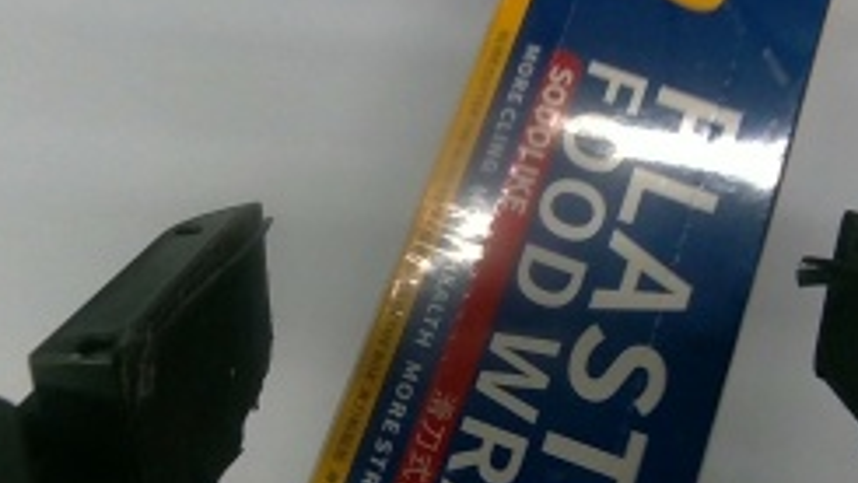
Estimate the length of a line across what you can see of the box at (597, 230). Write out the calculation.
Real span ≈ 5.1 cm
Opposite edges: (435, 172), (751, 285)
Span in the image = sqrt((751 - 435)^2 + (285 - 172)^2) = 336 px
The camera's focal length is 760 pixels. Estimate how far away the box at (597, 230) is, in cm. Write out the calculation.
Depth = focal length * real span / span in the image = 760 * 5.1 / 336 = 11.5 cm
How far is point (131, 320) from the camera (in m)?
0.069
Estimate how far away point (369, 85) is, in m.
0.181
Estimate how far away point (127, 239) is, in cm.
17.3
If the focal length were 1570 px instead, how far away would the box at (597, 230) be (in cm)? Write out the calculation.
Depth = focal length * real span / span in the image = 1570 * 5.1 / 336 = 23.8 cm
